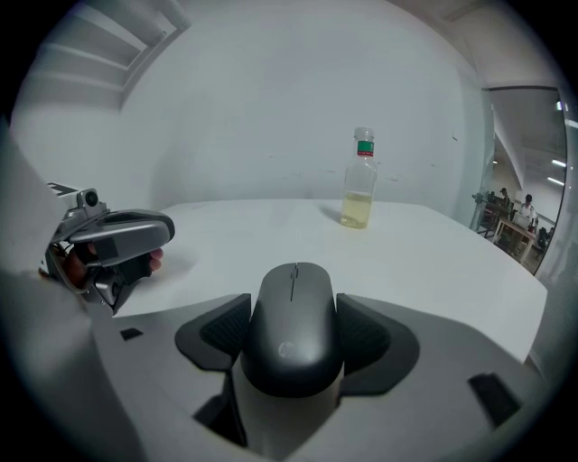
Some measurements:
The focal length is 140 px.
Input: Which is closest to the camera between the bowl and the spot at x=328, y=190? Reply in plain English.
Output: I don't see a bowl.
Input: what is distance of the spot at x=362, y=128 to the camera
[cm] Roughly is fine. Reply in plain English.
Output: From where the picture was taken, the spot at x=362, y=128 is about 20 centimeters away.
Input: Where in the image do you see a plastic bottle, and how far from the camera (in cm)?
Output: x=358, y=185, 24 centimeters
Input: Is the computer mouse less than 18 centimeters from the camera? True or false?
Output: true
